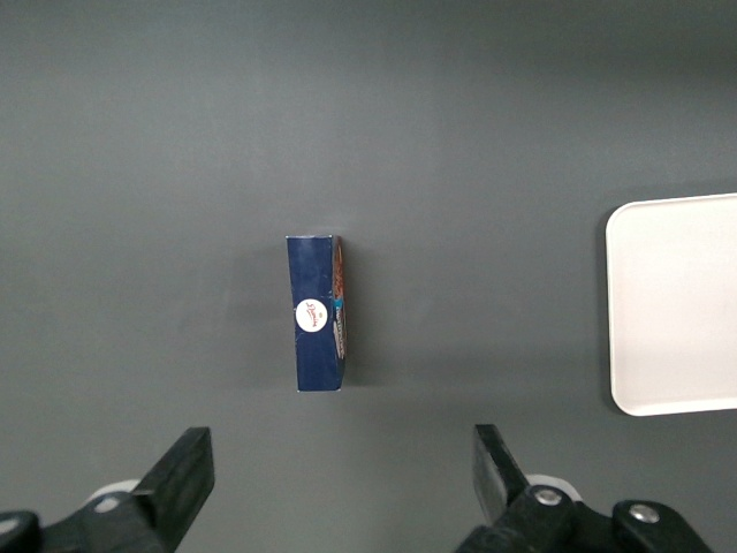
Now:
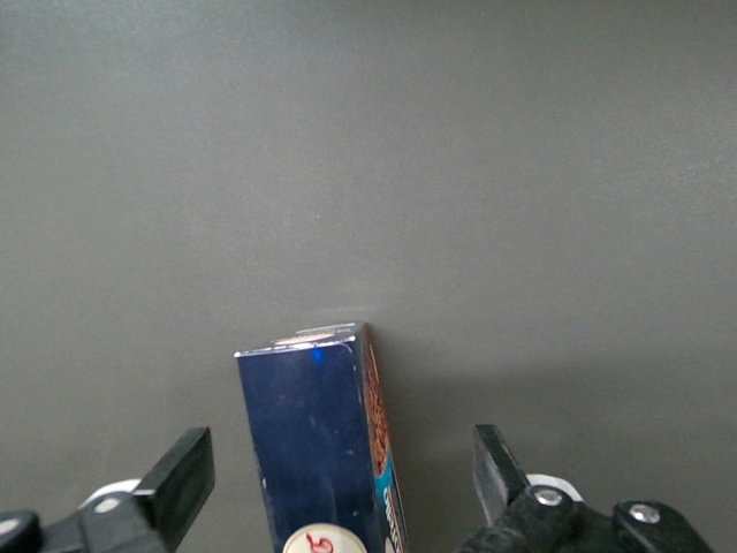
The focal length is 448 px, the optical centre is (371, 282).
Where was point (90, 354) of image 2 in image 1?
[196, 233]
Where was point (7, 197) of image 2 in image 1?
[159, 146]
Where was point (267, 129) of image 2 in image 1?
[299, 128]
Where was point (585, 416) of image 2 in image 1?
[438, 293]
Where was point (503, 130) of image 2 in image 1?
[419, 146]
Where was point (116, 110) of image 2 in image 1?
[220, 106]
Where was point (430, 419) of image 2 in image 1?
[364, 285]
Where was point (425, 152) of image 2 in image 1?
[378, 152]
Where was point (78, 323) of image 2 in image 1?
[191, 217]
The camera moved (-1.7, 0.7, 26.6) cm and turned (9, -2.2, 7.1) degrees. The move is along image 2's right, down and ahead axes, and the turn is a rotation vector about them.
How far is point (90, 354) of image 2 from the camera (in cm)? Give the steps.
Match in image 1: (196, 233)
Lens distortion: small
With the camera's turn undone = (196, 233) rotated by (-9, 2.2, -7.1) degrees = (215, 324)
Disparity in x = 215 - 90 = 125 px
Pixels from centre = 215 - 371 = -156 px
Depth = (focal length * move right - pixels from centre * move ahead) / disparity = (448 * (-1.7) - (-156) * 26.6) / 125 = (-761.6 - (-4149.6)) / 125 = 3388 / 125 = 27.1 cm
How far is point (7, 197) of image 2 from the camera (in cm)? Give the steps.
Match in image 1: (159, 146)
Lens distortion: small
With the camera's turn undone = (159, 146) rotated by (-9, 2.2, -7.1) degrees = (175, 246)
Disparity in x = 175 - 7 = 168 px
Pixels from centre = 175 - 371 = -196 px
Depth = (focal length * move right - pixels from centre * move ahead) / disparity = (448 * (-1.7) - (-196) * 26.6) / 168 = (-761.6 - (-5213.6)) / 168 = 4452 / 168 = 26.5 cm
